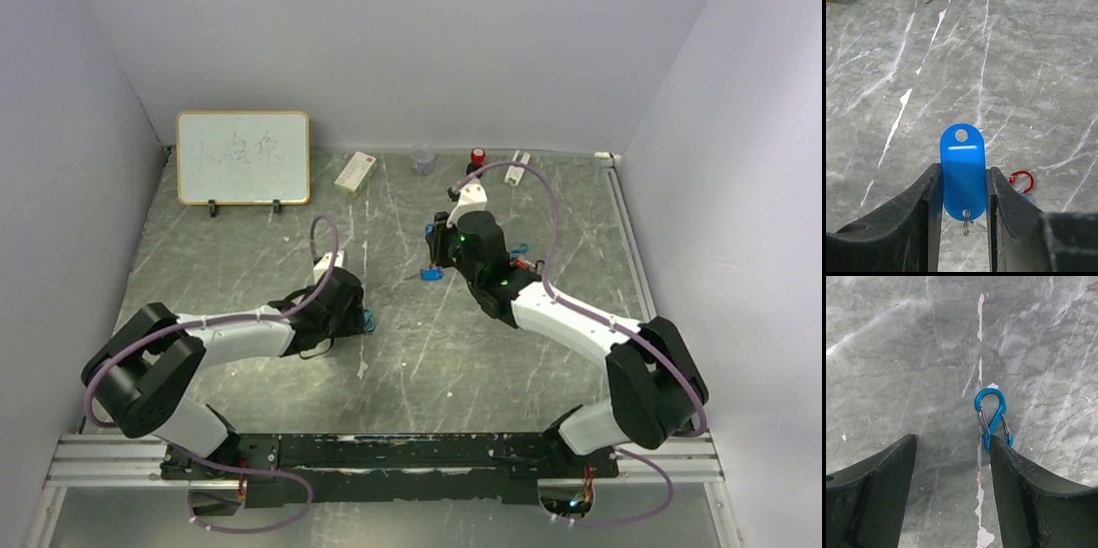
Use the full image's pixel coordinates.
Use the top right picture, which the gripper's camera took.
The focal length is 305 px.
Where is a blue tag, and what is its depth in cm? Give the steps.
Position in the image: (963, 155)
Edge pixels: (960, 123), (966, 224)
Span in the image = √((966 - 960)² + (224 - 123)²) = 101 px
Actual span ≈ 5.1 cm
Distance = focal length · actual span / span in the image = 305 · 5.1 / 101 = 15.4 cm
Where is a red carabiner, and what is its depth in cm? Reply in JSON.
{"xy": [1021, 181], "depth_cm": 30.2}
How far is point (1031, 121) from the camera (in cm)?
32.1
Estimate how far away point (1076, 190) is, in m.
0.29
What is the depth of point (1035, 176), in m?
0.30
